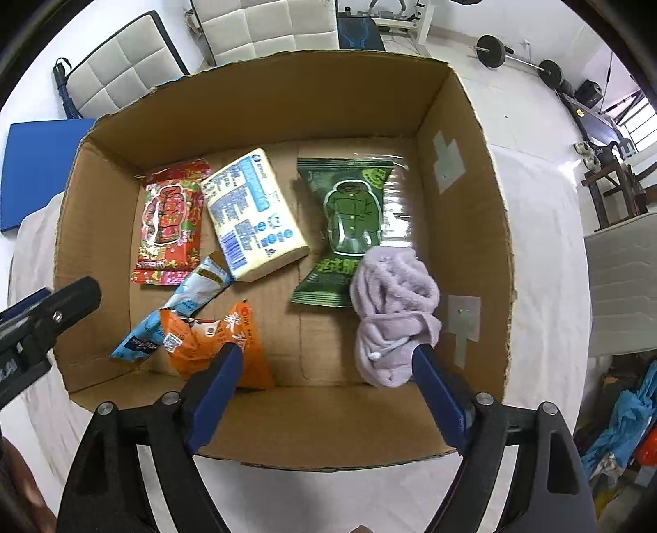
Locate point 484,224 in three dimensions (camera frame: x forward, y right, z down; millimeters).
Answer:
(129, 94, -32)

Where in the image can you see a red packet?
(171, 222)

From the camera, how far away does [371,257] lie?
0.15 meters

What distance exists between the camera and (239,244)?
0.18 m

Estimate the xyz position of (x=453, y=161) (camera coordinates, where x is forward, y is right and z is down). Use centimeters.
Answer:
(15.3, 9.1, -8.4)

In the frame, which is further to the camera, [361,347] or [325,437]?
[361,347]

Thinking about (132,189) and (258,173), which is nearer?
(258,173)

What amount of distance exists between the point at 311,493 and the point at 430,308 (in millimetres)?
230

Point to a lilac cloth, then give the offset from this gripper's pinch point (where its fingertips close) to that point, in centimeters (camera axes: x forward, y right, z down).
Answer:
(390,312), offset (1.2, 3.5, -1.7)

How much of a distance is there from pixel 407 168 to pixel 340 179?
0.269 ft

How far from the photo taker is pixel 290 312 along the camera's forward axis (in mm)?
214

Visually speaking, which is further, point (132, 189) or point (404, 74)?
point (132, 189)

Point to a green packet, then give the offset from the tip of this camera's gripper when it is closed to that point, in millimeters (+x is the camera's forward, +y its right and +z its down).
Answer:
[353, 222], offset (39, 16, -74)

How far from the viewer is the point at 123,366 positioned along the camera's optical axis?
0.629 ft

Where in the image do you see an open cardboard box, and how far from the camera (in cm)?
[464,172], 14.1 cm

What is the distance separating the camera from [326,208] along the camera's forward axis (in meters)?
0.17

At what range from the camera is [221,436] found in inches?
4.79

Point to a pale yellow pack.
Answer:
(255, 213)

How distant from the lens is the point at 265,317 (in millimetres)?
214

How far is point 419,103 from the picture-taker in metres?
0.17

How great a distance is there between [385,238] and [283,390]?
15.7 centimetres

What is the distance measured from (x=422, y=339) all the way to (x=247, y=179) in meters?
0.17

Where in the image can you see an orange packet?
(218, 342)
